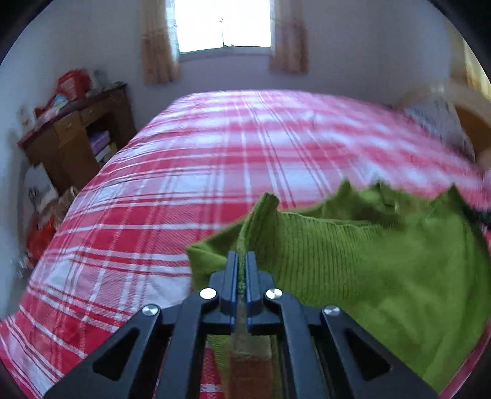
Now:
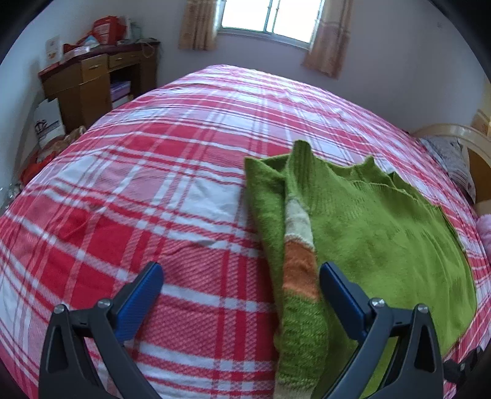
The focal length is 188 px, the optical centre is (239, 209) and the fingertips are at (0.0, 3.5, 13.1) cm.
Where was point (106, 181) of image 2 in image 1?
[82, 288]
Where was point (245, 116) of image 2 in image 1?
[200, 171]
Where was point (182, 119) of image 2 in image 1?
[136, 198]
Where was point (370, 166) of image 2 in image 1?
[346, 194]
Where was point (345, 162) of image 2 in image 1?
[318, 193]
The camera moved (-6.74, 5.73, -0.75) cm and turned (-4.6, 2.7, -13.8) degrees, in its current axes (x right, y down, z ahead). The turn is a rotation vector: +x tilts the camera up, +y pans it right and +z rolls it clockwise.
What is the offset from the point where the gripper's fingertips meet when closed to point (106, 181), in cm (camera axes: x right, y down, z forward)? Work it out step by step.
In image 1: (82, 288)
Lens distortion: too large to triangulate
Estimated depth: about 14.1 cm
Right of the camera: about -12.4 cm
Down from the camera: about -2.6 cm
Offset = (right, down, depth) - fingertips = (-12.4, -2.6, 14.1) - (0.0, 3.5, 13.1) = (-12.4, -6.1, 1.0) cm
Between the fingers? no
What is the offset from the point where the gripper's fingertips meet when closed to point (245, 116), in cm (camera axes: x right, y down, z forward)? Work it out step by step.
In image 1: (200, 171)
Lens distortion: small
With the camera's turn undone = (200, 171) rotated by (4.6, -2.7, 13.8) degrees = (202, 145)
Shift in x = 202 - 245 = -43 px
Pixels from centre = 202 - 239 = -37 px
Depth = (focal length * move right - pixels from centre * move ahead) / shift = (188 * (-6.74) - (-37) * (-0.75)) / (-43) = (-1267.12 - 27.75) / (-43) = -1294.87 / (-43) = 30.1 cm
Right of the camera: about 1.1 cm
Down from the camera: about -16.2 cm
Offset = (right, down, depth) - fingertips = (1.1, -16.2, 30.1) - (0.0, 3.5, 13.1) = (1.1, -19.7, 17.0) cm
Between the fingers? no
